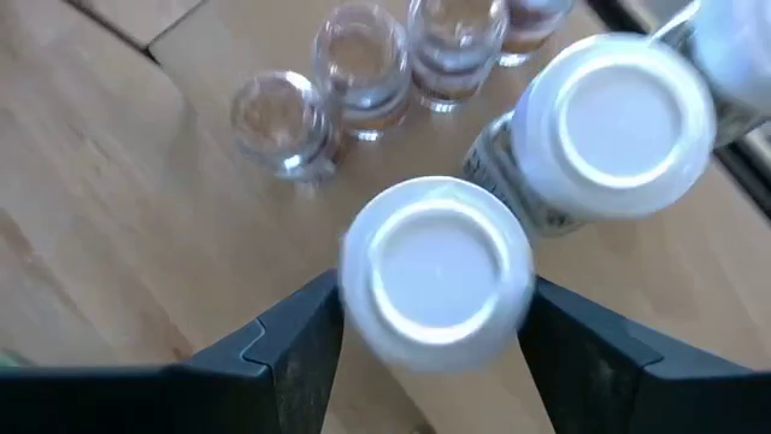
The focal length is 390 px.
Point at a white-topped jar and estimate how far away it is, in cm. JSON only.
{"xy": [437, 259], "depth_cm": 8.4}
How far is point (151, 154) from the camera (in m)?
0.255
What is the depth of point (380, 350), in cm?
8.4
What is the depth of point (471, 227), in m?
0.084
